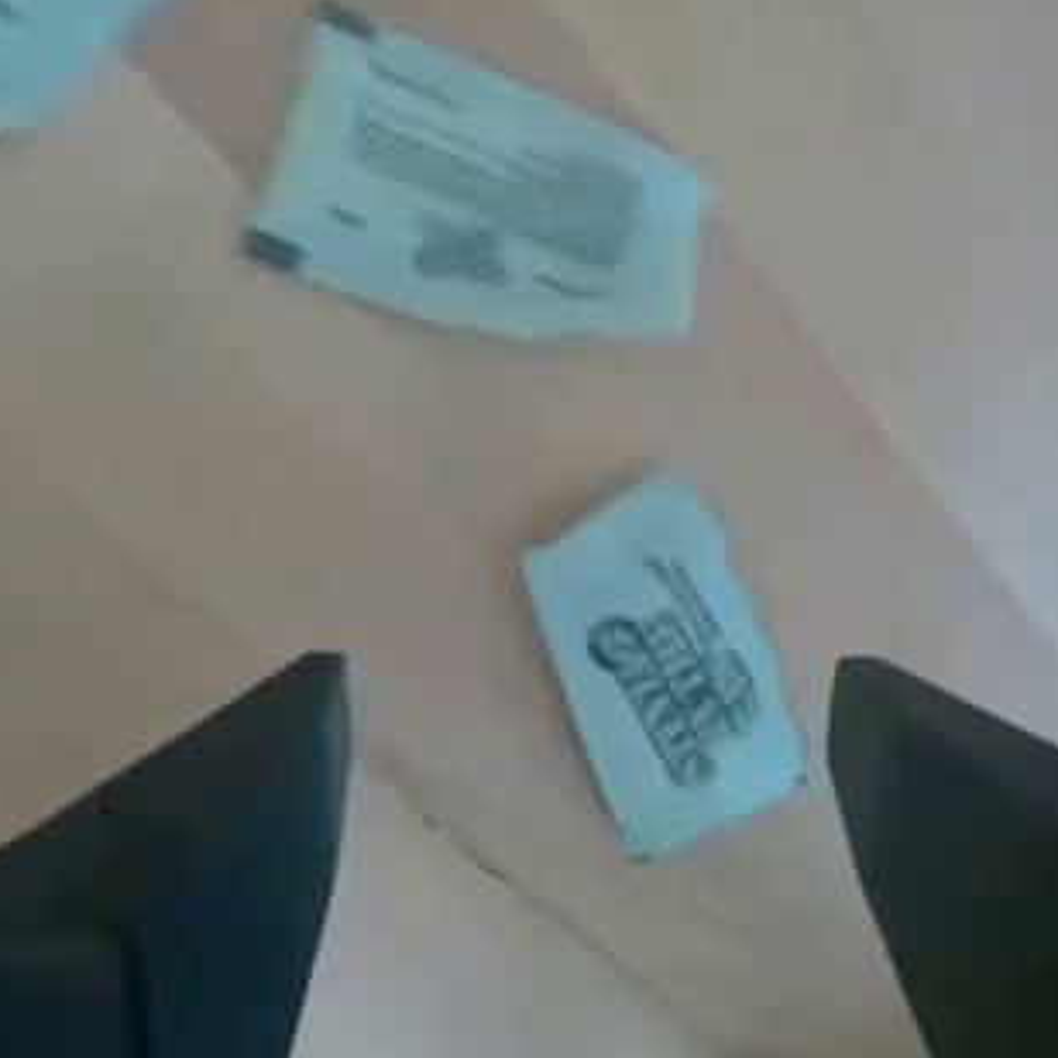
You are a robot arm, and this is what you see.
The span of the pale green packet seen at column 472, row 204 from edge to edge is 32 millimetres.
